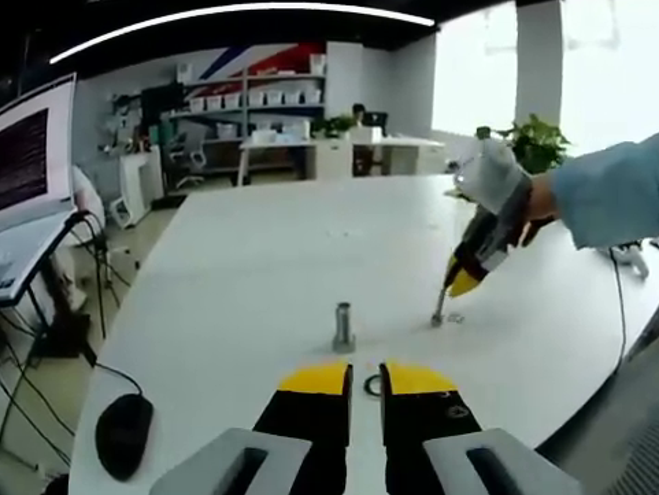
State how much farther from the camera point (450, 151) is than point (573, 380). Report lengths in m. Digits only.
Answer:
3.491
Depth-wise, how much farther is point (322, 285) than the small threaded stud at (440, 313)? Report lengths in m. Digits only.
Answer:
0.111
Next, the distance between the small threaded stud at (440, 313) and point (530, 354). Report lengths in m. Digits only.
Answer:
0.151
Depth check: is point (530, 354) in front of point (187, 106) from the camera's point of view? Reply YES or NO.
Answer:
YES
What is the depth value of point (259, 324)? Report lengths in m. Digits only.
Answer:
0.411
